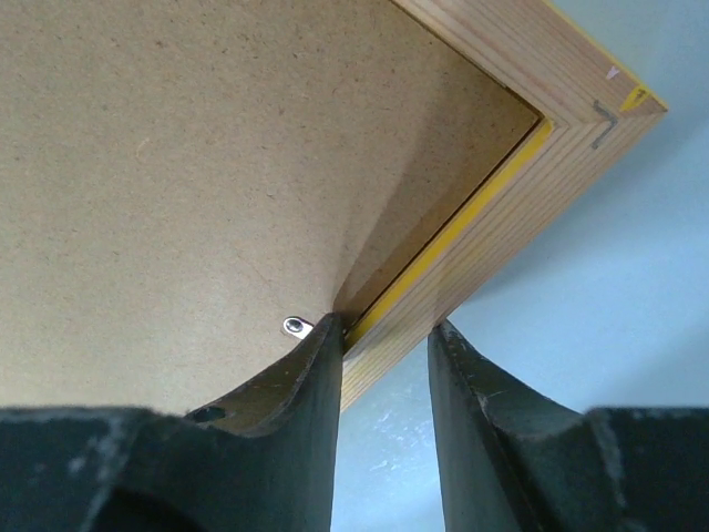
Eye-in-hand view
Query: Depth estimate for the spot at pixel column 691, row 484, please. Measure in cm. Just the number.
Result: 3.0
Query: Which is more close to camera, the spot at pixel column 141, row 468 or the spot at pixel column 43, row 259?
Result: spot at pixel column 141, row 468
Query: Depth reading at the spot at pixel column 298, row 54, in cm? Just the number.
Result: 11.2
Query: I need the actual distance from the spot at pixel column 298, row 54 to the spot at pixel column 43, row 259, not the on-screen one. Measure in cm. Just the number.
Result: 11.9
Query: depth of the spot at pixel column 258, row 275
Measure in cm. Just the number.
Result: 15.4
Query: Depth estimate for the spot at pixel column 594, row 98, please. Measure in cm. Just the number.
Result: 9.7
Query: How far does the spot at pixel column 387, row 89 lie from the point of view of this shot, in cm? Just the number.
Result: 11.1
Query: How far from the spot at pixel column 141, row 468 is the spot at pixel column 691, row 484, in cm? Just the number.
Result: 3.7
